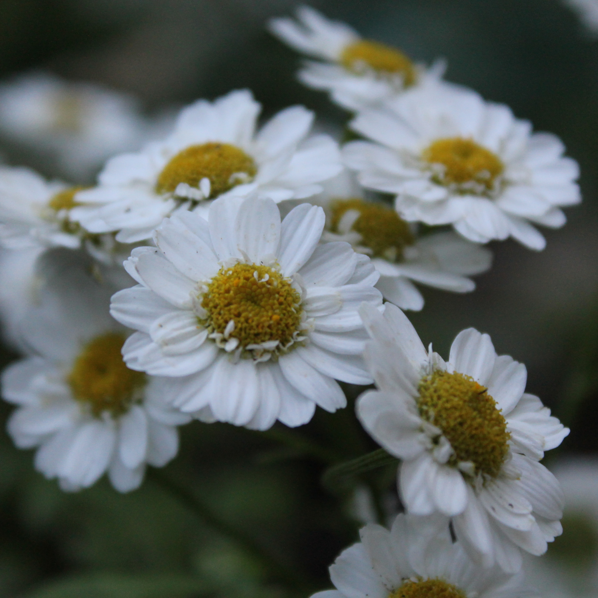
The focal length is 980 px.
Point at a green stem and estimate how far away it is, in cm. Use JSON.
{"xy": [226, 528], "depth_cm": 9.2}
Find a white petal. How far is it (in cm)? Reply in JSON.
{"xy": [300, 237], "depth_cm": 7.4}
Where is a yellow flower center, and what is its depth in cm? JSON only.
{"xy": [466, 420], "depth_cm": 6.8}
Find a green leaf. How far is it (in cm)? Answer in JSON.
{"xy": [356, 468], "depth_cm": 7.3}
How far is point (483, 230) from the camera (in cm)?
8.1
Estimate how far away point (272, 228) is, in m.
0.07
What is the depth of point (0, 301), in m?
0.12
